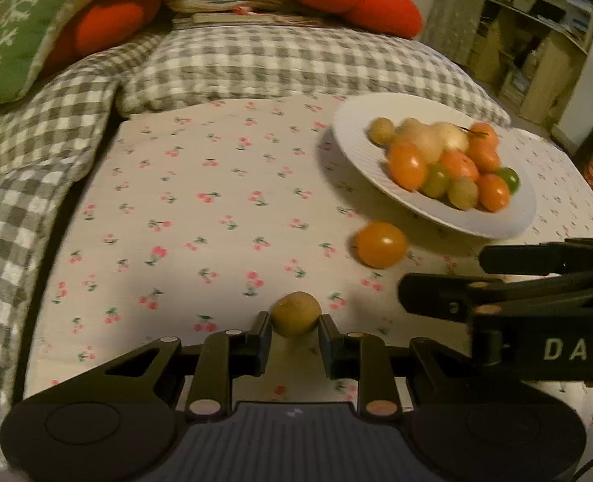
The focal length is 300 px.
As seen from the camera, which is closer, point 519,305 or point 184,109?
point 519,305

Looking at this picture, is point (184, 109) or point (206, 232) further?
point (184, 109)

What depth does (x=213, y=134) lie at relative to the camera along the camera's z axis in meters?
0.28

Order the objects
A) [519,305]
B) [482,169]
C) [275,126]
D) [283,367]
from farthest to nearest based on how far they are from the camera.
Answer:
[275,126] > [482,169] > [283,367] > [519,305]

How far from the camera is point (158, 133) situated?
0.938 feet

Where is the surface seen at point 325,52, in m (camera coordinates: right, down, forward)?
(0.038, -0.244, 0.332)

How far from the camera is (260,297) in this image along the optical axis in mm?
186

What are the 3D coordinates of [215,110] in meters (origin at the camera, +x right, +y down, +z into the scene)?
(-0.093, -0.150, 0.312)

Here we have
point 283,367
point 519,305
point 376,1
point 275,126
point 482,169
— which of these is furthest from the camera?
point 376,1

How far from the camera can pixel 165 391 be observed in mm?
70

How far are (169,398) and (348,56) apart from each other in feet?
1.34

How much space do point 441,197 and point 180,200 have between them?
0.721 ft

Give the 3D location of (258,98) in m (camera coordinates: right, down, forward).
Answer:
(-0.046, -0.175, 0.338)

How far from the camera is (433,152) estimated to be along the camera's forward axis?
0.761 ft

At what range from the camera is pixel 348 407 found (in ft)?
0.20

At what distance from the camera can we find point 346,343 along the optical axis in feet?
0.34

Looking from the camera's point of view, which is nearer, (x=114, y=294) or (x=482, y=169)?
(x=114, y=294)

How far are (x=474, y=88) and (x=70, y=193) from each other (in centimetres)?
56.8

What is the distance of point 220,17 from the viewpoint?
0.38 metres

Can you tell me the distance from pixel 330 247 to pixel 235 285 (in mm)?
72

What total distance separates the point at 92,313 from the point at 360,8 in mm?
521

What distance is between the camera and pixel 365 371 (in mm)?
75

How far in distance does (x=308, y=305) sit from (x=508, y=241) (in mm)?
213
